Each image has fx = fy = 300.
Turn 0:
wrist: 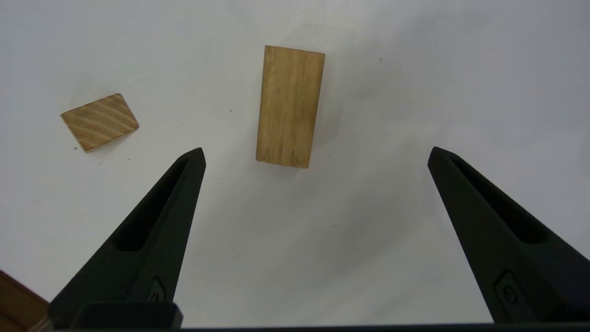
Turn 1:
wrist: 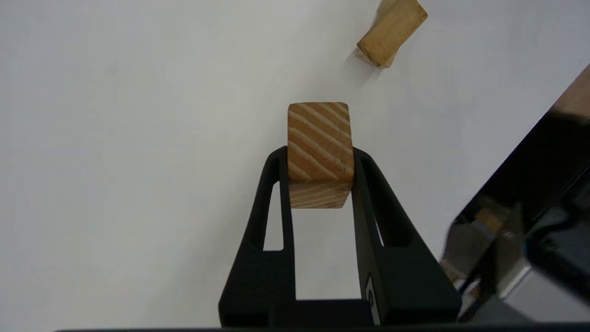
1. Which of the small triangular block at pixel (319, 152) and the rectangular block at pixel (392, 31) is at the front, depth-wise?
the small triangular block
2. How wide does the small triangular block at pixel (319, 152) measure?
24 mm
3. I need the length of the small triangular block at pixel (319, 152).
45 mm
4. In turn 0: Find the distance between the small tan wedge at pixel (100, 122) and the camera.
181 mm
